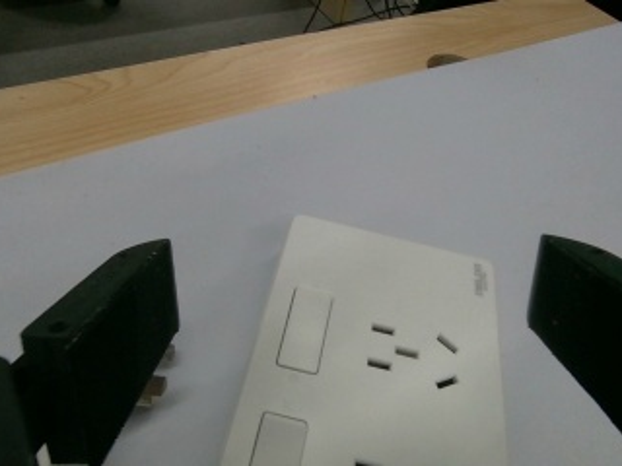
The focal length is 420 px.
Is point (317,257) nearer the camera than point (389,430) is?
No.

Can you tell me which is farther away, point (51,276) or point (109,158)?
Point (109,158).

How far from the camera would you say point (2,424) is?
0.049 m.

Compute the norm of the vector from point (389,430) to point (51,276).
0.142 m.

I'd like the distance from the camera to point (508,299).
0.192 m.

Depth of point (210,80) from the viewer?
0.291 m.

How far would I have to move to get from point (508,299) to point (2,424) in a straight line?
0.191 m.

